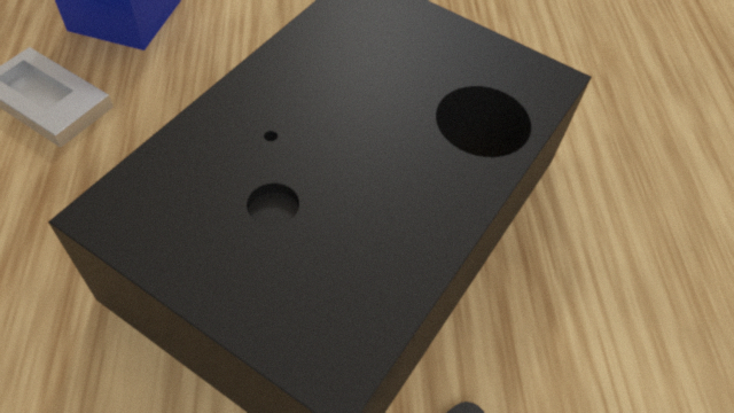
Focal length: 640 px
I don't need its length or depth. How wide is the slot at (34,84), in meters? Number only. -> 0.02
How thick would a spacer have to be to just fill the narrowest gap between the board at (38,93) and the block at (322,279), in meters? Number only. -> 0.08
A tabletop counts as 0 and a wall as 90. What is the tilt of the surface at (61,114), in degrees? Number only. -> 0
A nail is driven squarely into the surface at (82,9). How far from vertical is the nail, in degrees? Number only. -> 90
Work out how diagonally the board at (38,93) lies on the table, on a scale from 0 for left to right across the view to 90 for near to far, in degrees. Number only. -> 34
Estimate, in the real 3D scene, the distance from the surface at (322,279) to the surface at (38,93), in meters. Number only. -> 0.23
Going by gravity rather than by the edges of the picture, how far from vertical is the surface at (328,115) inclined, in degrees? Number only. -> 90
